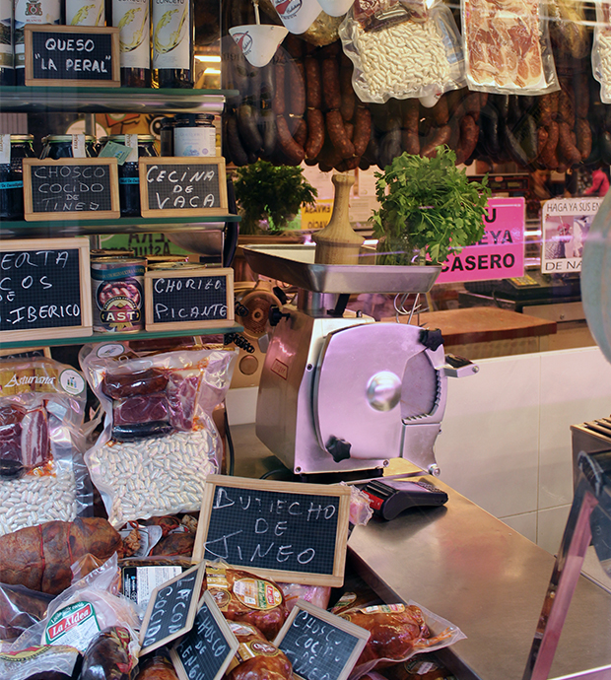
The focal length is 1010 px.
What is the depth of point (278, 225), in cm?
241.0
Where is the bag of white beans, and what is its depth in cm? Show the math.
Position in the image: (156, 427)
Opposite edges: (142, 517), (166, 352)
Span in the image = √((166 - 142)² + (517 - 352)²) = 167 px
Real span ≈ 28.6 cm
Distance = focal length · real span / span in the image = 1010 · 28.6 / 167 = 173.0 cm
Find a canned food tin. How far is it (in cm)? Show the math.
Position in the image: (117, 295)
Opposite edges: (117, 257), (117, 332)
Span in the image = 332 - 257 = 75 px
Real span ≈ 12.7 cm
Distance = focal length · real span / span in the image = 1010 · 12.7 / 75 = 171.0 cm
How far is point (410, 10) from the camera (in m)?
2.395
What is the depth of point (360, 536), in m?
1.766
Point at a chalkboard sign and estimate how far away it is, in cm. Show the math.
Position in the image: (276, 528)
Opposite edges: (199, 516), (345, 540)
Span in the image = √((345 - 199)² + (540 - 516)²) = 148 px
Real span ≈ 24.0 cm
Distance = focal length · real span / span in the image = 1010 · 24.0 / 148 = 163.8 cm
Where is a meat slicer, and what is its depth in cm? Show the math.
Position in the image: (347, 369)
Opposite edges: (302, 244), (382, 467)
Span in the image = √((382 - 302)² + (467 - 244)²) = 237 px
Real span ≈ 43.8 cm
Distance = focal length · real span / span in the image = 1010 · 43.8 / 237 = 186.7 cm
